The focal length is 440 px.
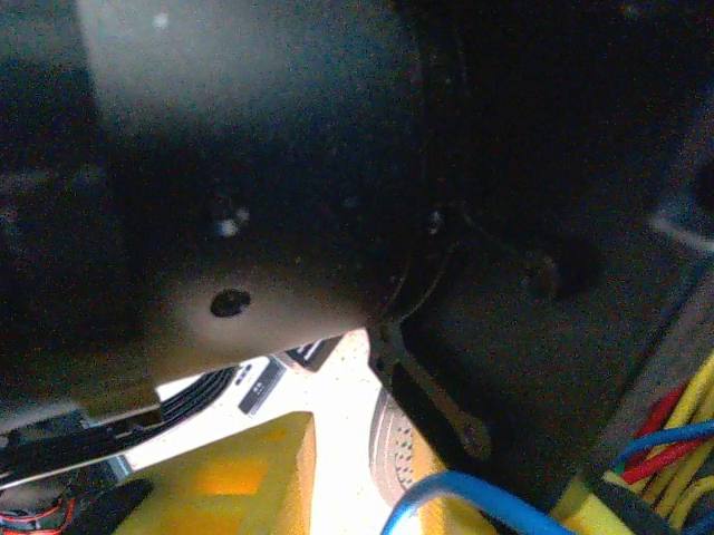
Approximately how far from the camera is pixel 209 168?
0.03 meters

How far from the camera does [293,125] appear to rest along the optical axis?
36 mm

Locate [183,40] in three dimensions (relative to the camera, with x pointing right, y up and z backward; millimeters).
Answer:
(-13, 17, -32)

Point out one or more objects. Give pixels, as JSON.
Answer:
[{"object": "blue cable", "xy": [480, 485]}]

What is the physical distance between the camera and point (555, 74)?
0.04 m

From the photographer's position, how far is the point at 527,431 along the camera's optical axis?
47 millimetres

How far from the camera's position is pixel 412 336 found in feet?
0.21

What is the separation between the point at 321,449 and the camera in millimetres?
328

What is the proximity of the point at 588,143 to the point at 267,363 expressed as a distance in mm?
352

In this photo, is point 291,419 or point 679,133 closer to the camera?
point 679,133

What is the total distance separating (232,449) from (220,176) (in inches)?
2.16

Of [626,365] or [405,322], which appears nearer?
[626,365]

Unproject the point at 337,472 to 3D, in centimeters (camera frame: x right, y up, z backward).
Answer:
(-1.5, -14.6, -31.7)

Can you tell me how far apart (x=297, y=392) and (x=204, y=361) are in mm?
323

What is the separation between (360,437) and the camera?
0.32 metres

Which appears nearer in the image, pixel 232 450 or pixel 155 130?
pixel 155 130

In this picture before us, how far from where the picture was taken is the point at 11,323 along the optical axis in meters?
0.03
